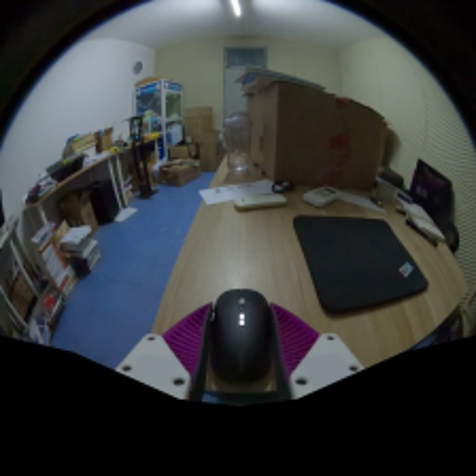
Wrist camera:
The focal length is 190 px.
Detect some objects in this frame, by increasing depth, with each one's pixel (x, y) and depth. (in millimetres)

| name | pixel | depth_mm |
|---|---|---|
| black mouse pad | [353, 264] | 243 |
| large cardboard box | [304, 134] | 425 |
| white paper sheet | [360, 200] | 465 |
| white paper sheet | [226, 192] | 466 |
| clear plastic jar | [236, 128] | 492 |
| black stand | [134, 122] | 1808 |
| large cardboard box | [177, 173] | 2440 |
| large cardboard box | [196, 120] | 2637 |
| large cardboard box | [181, 151] | 2795 |
| large cardboard box | [209, 143] | 2826 |

